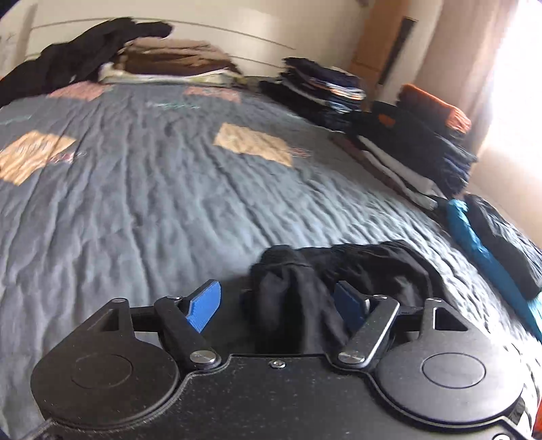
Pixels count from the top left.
Work out how far pixel (110,231) is from the camera's viewpoint. Tell me briefly.
Answer: Depth: 239 millimeters.
If I'm looking through this camera, how far away is pixel (204,211)? Tell me briefly.
Answer: 309 millimeters.
Pixel (188,105) or pixel (176,229): which one is nearer the camera? Tell me briefly.
Answer: That would be pixel (176,229).
Which one is closer up, pixel (368,183) or pixel (301,44)? Tell me briefly.
Answer: The nearer one is pixel (368,183).
